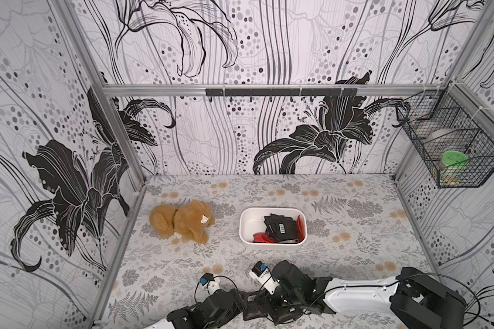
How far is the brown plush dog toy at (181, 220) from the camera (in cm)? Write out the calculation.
Opposite edges: (177, 237), (185, 203)
Real size ≈ 13.3 cm
Size in pixels = √((185 - 177)² + (237 - 203)²) = 35 px
Focal length ≈ 270 px
Distance = focal length · real size / size in pixels = 270 · 13.3 / 35 = 102.6 cm
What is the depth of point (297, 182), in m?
1.218
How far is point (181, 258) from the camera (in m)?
0.981
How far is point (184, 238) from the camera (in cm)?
103.5
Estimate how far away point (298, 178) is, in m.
1.238
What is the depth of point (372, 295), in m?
0.519
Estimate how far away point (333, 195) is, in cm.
117.2
